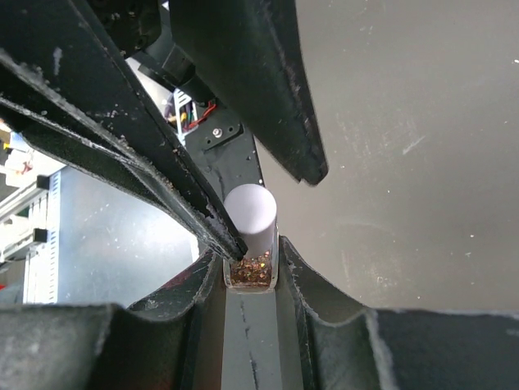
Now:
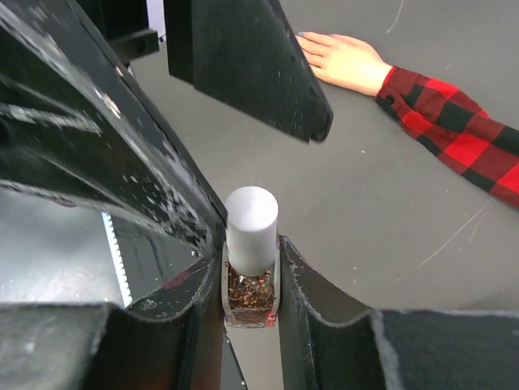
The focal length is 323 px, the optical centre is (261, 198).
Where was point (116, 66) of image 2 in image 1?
moved
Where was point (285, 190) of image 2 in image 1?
[382, 121]
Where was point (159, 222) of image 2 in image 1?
moved
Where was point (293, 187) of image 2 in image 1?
[394, 117]
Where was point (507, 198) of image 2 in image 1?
out of view
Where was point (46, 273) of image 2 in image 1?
[131, 200]
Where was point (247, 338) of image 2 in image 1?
hidden
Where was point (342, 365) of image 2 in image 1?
on the gripper
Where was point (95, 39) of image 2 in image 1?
moved
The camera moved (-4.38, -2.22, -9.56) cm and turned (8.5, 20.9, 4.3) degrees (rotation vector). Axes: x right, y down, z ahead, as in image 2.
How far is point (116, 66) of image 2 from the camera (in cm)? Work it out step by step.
Match in image 1: it moved, so can't triangulate
Depth ~ 6.3 cm
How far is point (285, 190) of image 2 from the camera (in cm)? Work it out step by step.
Match in image 1: (382, 121)
Lens distortion: small
With the camera's turn undone = (382, 121) rotated by (-8.5, -20.9, -4.3) degrees = (254, 170)
Shift in x = 254 - 285 = -31 px
Pixels from centre = 254 - 261 = -7 px
Depth = (focal length * move right - pixels from centre * move ahead) / shift = (323 * (-4.38) - (-7) * (-9.56)) / (-31) = (-1414.74 - 66.92) / (-31) = -1481.66 / (-31) = 47.8 cm
